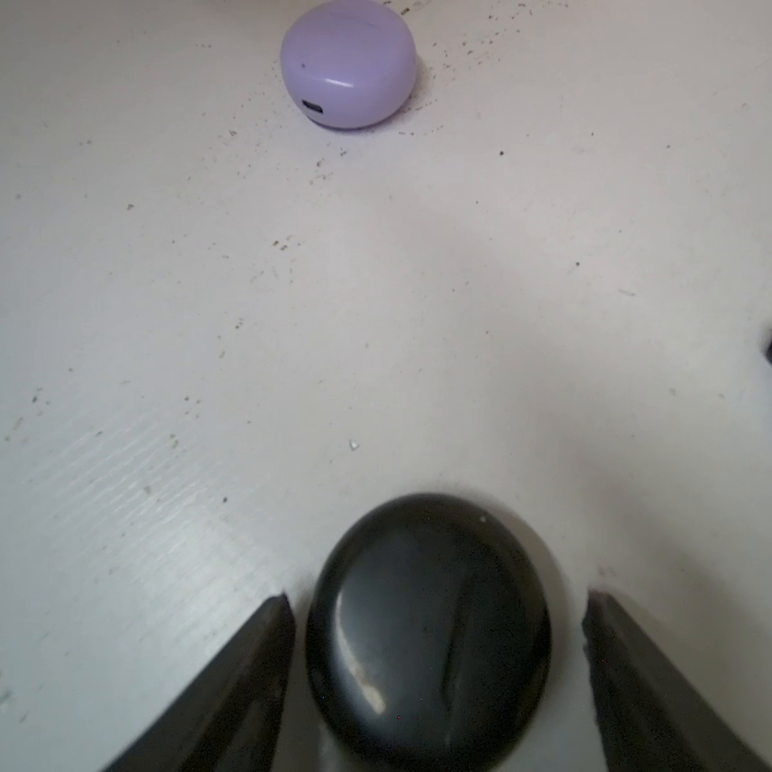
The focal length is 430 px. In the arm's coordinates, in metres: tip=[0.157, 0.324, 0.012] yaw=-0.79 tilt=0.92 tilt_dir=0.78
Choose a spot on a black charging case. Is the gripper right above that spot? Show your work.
Black charging case: pixel (429, 635)
Where the gripper would land: (432, 621)
Offset right in the image ≈ -0.001 m
Offset up in the image ≈ -0.002 m
Image right, in the arm's axes = (cos(yaw), sin(yaw)) = (cos(-0.79), sin(-0.79)) = (0.704, -0.710)
Image up, in the arm's axes = (-sin(yaw), cos(yaw)) = (0.710, 0.704)
Move = offset right × image right + offset up × image up = -0.001 × (0.704, -0.710) + (-0.002) × (0.710, 0.704) = (-0.002, -0.001) m
Goal = tip + move = (0.157, 0.324) + (-0.002, -0.001) = (0.155, 0.323) m
Length of the move = √((-0.002)² + (-0.001)²) = 0.002 m
Lined up (within 0.02 m)? 0.002 < 0.02, so yes
